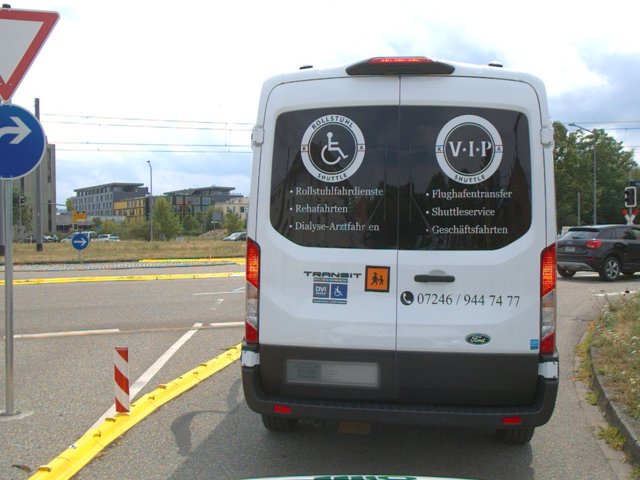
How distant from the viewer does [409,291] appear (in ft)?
12.5

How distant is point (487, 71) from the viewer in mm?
3874

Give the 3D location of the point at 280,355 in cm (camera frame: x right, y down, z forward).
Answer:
(-24, 66, 390)

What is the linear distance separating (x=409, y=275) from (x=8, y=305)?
11.2m

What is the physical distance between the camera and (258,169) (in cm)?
399

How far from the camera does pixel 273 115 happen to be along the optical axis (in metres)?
4.00

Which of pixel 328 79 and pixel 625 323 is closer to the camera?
pixel 328 79

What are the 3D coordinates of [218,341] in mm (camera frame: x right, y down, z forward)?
(-1393, 1317, 8870)

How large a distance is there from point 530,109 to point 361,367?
178 cm

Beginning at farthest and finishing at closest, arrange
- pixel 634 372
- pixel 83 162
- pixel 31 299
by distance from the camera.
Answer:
pixel 31 299 > pixel 634 372 > pixel 83 162

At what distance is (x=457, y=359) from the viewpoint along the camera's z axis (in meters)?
3.72

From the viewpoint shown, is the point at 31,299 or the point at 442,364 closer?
the point at 442,364

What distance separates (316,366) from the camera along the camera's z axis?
3959mm

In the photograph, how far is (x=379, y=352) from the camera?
3.81m

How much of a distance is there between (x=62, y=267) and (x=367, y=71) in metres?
20.1

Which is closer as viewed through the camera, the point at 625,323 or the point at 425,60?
the point at 425,60

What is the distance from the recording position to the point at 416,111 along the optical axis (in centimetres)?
377

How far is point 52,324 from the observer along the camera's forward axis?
10.4 meters

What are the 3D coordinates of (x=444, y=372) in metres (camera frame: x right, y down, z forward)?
(0.73, 0.74, 3.75)

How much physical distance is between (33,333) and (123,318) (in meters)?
1.61

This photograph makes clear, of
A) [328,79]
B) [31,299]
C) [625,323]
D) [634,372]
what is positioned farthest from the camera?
[31,299]

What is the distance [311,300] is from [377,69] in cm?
140

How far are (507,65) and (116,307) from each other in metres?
10.1
